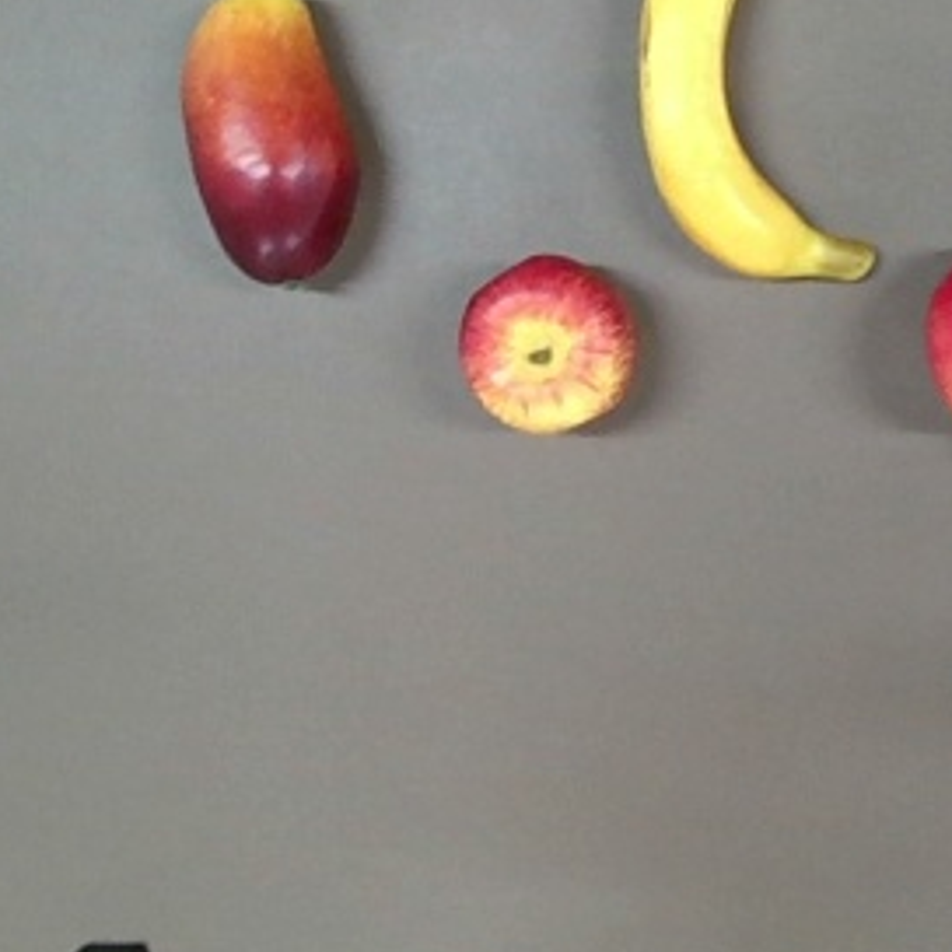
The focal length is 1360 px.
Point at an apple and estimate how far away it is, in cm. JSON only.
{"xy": [544, 344], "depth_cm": 53.7}
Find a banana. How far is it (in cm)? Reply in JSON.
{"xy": [715, 194], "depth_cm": 54.3}
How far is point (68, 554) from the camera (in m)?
0.639
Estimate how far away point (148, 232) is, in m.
0.607
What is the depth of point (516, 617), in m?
0.622
